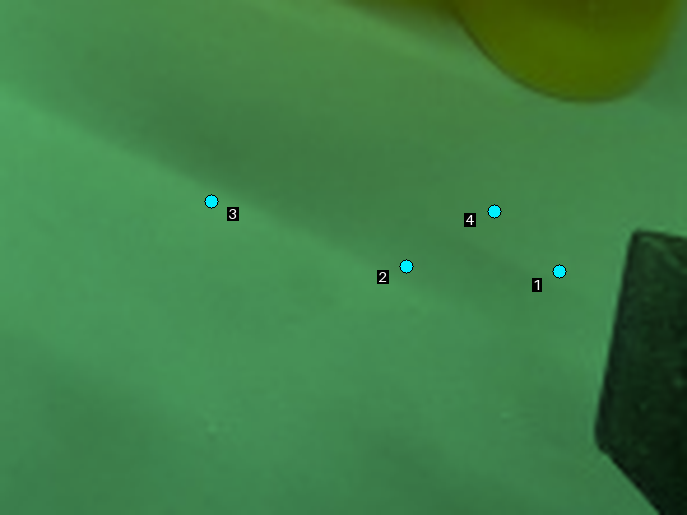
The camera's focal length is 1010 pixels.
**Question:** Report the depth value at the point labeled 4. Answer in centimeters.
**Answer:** 14.5

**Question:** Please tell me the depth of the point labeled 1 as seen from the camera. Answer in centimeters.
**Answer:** 14.2

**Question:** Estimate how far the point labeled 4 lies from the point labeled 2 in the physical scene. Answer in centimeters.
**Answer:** 1.6

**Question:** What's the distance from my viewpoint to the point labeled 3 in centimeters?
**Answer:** 13.9

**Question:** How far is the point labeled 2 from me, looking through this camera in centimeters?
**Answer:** 13.9

